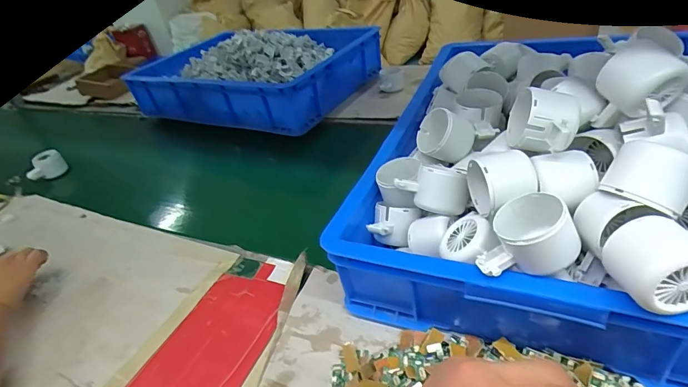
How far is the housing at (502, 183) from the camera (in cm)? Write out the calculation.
Edges: (469, 193), (532, 162)
Real span ≈ 6.6 cm
Span in pixels = √((532 − 469)² + (193 − 162)²) = 70 px
Focal length ≈ 400 px
Depth = focal length × real span / span in pixels = 400 × 6.6 / 70 = 37.7 cm
